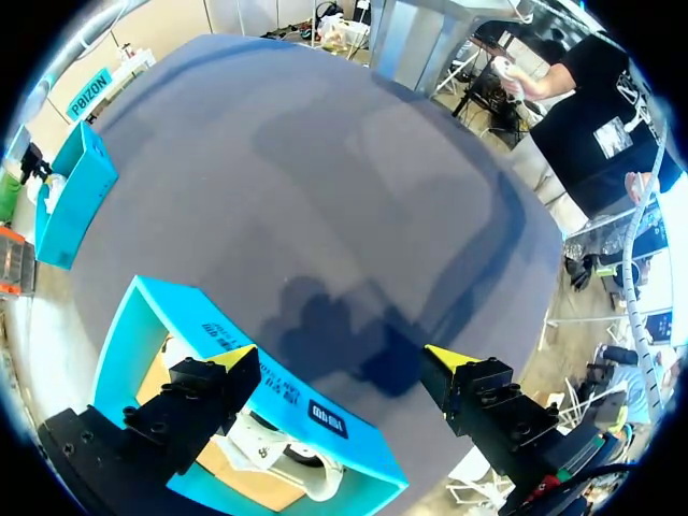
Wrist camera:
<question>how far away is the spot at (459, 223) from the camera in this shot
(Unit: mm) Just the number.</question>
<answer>371</answer>
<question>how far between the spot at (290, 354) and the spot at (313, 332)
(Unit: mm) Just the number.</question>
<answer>46</answer>
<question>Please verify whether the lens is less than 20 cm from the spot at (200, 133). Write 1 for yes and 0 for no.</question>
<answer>0</answer>
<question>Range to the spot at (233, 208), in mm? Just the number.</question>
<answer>334</answer>
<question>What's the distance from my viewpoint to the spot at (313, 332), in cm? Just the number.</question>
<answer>31.1</answer>
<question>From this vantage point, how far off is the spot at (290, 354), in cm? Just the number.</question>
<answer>30.1</answer>
